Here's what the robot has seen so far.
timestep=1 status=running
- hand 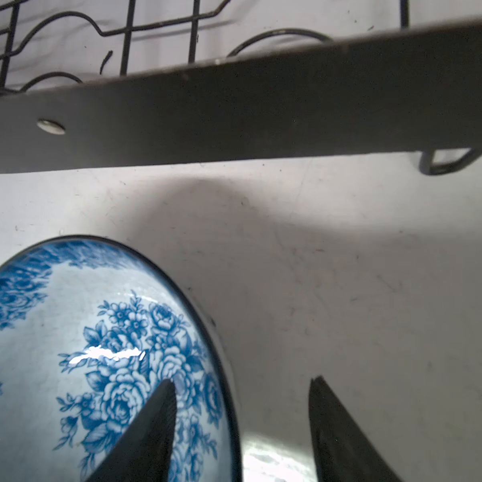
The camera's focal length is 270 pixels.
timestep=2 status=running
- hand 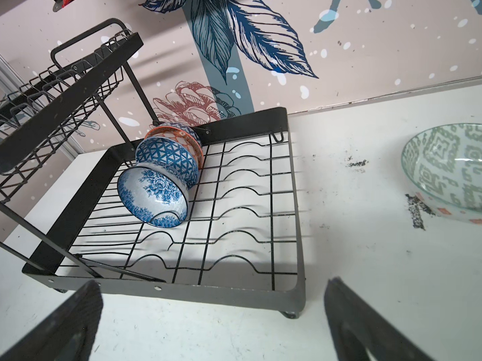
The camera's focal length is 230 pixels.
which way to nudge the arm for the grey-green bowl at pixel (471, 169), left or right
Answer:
right
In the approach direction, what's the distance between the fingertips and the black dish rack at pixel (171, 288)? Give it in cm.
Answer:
roughly 10.4 centimetres
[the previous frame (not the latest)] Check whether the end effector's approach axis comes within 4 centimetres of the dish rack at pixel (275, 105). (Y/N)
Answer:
N
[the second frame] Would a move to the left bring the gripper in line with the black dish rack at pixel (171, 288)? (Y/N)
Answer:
Y
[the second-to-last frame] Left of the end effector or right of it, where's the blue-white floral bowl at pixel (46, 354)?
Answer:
left
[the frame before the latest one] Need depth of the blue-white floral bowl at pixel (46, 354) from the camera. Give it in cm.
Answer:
roughly 12.4 centimetres
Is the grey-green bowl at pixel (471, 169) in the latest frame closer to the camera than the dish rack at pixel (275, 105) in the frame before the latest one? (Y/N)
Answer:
N
